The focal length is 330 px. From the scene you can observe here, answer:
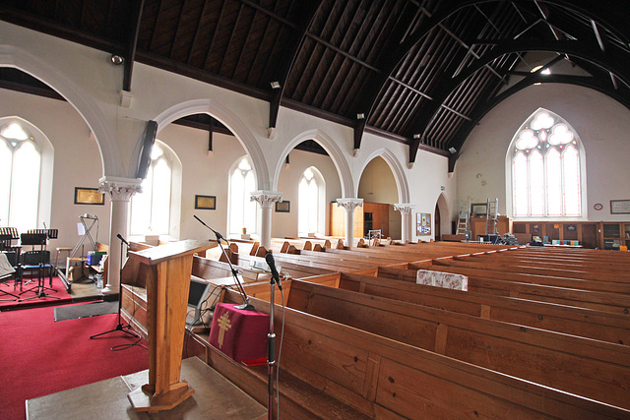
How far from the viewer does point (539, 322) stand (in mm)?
1997

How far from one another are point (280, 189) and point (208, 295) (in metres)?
9.02

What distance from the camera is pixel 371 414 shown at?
1399 mm

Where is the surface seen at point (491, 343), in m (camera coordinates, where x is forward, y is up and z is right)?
(1.59, -0.64, 0.84)

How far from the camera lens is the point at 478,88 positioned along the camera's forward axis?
1210cm

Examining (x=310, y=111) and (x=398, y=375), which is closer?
(x=398, y=375)

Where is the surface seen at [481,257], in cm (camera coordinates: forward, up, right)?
(514, -73, 257)

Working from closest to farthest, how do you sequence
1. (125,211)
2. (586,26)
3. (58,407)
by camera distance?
(58,407)
(125,211)
(586,26)

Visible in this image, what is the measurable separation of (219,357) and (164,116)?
17.6 feet

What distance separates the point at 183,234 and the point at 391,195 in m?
8.86

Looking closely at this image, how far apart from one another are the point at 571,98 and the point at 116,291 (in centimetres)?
1447

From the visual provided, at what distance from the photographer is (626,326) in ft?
5.65

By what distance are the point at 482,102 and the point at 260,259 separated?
12767 millimetres

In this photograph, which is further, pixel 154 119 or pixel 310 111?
pixel 310 111

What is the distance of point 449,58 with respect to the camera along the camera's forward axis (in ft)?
33.1

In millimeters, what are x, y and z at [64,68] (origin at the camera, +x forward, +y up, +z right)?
(5129, 2179, -3851)

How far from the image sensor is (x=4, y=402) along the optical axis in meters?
2.28

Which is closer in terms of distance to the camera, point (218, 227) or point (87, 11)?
point (87, 11)

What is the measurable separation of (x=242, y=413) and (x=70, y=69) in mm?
5935

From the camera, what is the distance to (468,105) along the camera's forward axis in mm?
12508

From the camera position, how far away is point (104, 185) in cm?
554

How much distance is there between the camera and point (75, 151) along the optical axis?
25.5 feet

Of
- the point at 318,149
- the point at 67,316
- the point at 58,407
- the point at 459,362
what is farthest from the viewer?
the point at 318,149
